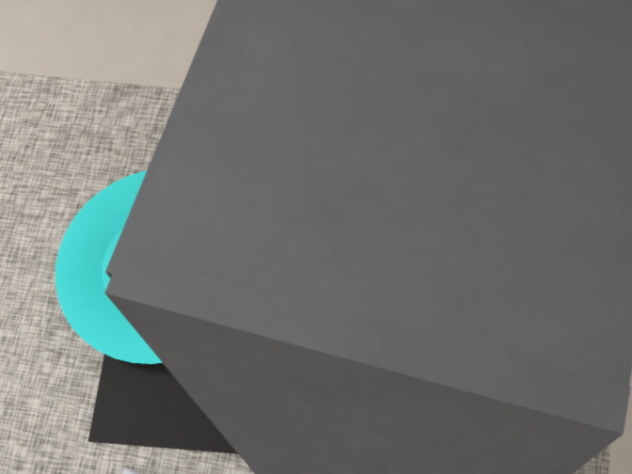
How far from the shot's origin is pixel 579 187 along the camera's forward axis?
0.350m

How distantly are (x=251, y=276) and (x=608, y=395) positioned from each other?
14.0cm

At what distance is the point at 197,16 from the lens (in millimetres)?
2093

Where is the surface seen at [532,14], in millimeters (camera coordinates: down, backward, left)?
(-98, -386, -96)

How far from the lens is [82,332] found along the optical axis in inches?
35.47

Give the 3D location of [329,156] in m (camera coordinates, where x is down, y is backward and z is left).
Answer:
(-0.034, -0.364, -0.006)

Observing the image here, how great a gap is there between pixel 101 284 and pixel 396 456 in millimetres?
536

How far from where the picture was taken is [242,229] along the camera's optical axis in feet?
1.157

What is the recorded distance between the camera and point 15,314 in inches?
36.70

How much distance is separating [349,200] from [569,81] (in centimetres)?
10.8

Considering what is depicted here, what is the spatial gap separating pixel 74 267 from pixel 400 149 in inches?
25.59

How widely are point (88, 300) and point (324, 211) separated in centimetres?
62.4

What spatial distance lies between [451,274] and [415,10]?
5.04 inches

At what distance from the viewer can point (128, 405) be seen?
881 millimetres

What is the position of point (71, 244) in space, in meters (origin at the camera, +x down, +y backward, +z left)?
(0.008, -0.946, 0.271)

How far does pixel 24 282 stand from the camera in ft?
3.107

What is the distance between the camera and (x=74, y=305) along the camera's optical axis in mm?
916

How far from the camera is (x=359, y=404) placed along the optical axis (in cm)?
39.1
